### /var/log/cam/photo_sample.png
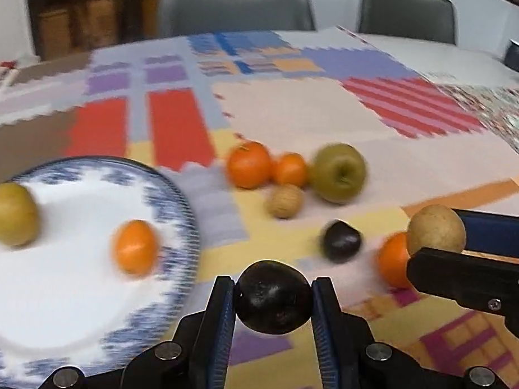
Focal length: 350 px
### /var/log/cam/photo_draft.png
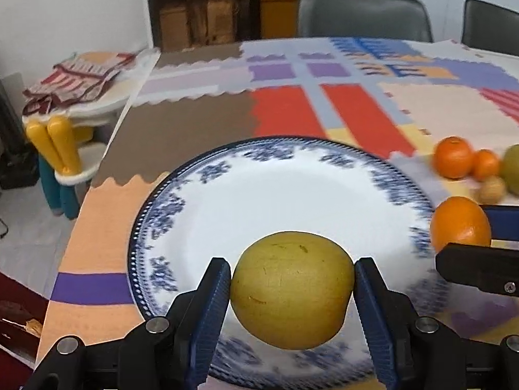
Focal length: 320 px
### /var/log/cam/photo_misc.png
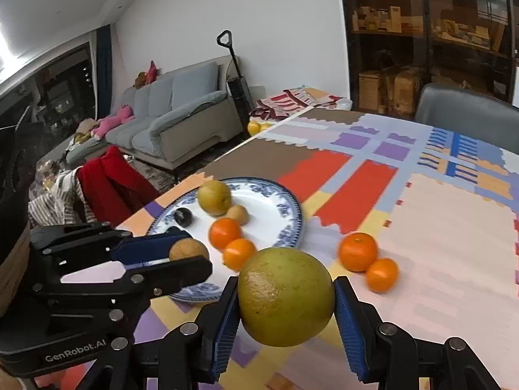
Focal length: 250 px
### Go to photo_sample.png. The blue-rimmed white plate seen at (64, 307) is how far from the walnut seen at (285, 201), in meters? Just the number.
0.175

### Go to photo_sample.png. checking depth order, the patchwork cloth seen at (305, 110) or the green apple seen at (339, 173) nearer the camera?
green apple

